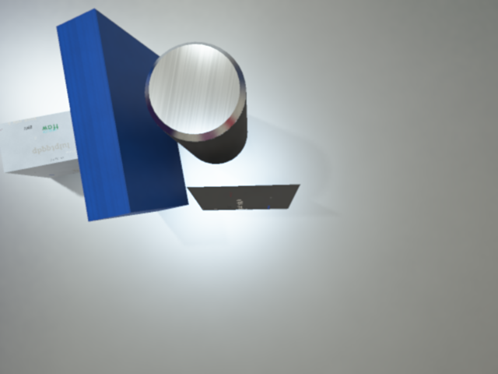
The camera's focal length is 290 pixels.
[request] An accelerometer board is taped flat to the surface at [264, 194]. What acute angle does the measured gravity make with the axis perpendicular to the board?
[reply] 75°
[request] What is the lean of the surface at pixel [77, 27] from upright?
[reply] 73°
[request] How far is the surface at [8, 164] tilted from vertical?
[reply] 90°
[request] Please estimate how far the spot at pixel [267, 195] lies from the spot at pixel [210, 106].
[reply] 0.10 metres
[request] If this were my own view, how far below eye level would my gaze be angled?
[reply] 87°
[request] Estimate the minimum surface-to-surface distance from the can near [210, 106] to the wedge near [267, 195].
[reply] 0.03 metres
